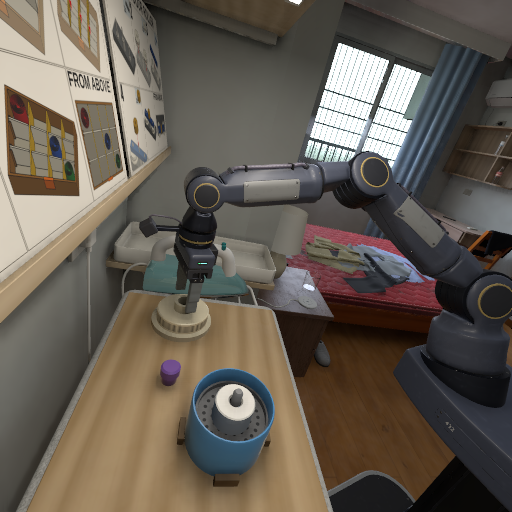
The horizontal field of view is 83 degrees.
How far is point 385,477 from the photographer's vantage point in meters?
1.065

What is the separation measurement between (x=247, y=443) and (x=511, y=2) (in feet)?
12.862

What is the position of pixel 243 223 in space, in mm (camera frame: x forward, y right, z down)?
(1040, -45, -117)

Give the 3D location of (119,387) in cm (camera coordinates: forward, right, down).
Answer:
(45.7, -21.5, 20.7)

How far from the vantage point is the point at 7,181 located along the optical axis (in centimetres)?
19.8

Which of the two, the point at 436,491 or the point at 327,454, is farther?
the point at 327,454

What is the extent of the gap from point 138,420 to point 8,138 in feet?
1.268

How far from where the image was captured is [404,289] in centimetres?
232.3

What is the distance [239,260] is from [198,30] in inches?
26.46

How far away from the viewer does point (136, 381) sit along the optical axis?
0.474 metres

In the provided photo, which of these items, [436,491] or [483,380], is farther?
[436,491]

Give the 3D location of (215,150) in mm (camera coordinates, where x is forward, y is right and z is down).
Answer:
(918, -128, -334)

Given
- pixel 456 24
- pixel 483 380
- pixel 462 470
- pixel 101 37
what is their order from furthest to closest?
1. pixel 456 24
2. pixel 462 470
3. pixel 483 380
4. pixel 101 37

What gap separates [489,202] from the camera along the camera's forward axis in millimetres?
3562

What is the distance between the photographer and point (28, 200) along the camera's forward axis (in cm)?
22.0

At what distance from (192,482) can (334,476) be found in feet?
3.969

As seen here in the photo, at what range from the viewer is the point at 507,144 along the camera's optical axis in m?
3.296

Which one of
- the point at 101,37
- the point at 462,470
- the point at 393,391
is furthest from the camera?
the point at 393,391

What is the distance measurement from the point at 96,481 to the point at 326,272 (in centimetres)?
204.0

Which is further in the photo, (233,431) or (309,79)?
(309,79)

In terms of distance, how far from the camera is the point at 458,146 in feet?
13.024

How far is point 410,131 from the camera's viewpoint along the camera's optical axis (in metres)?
3.716

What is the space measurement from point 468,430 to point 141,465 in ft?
1.788
